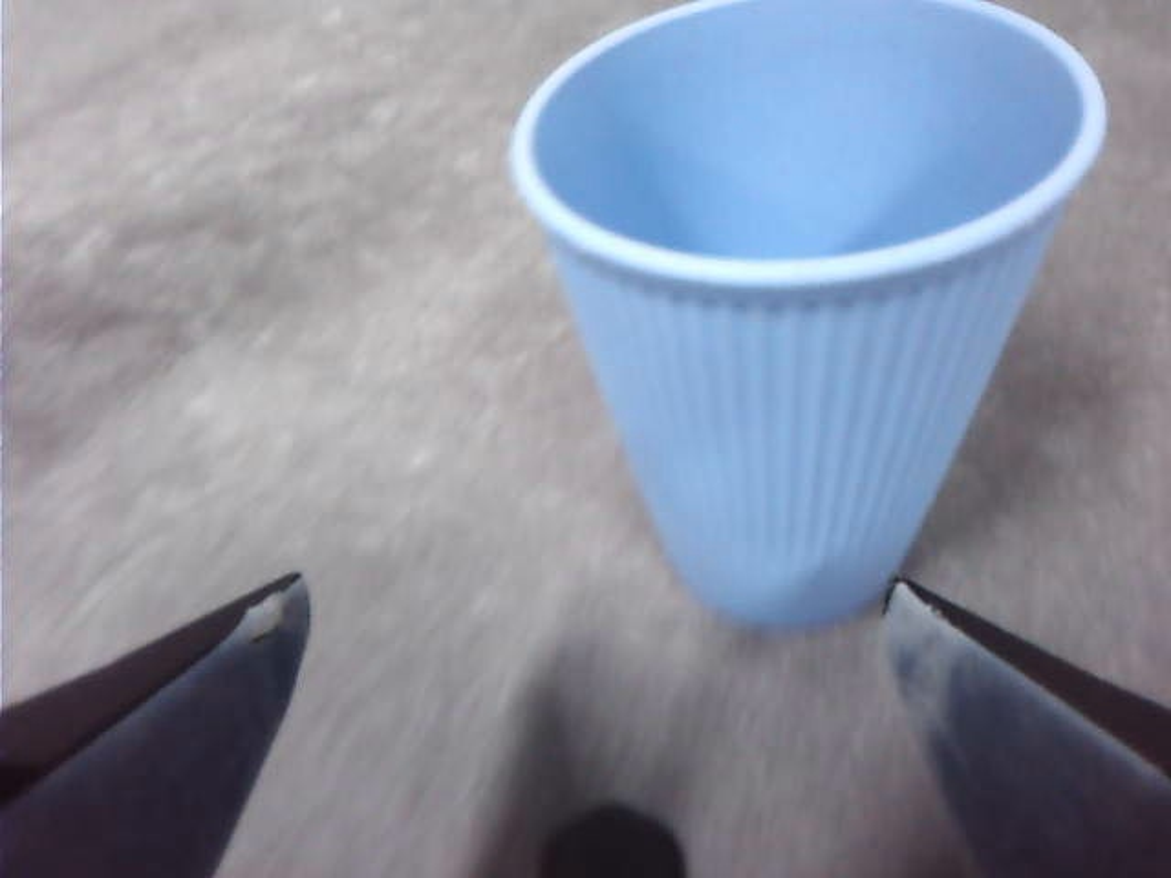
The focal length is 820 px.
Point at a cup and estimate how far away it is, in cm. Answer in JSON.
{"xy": [805, 311], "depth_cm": 10.2}
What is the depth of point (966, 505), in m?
0.198
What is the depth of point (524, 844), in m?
0.161
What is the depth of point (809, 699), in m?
0.172
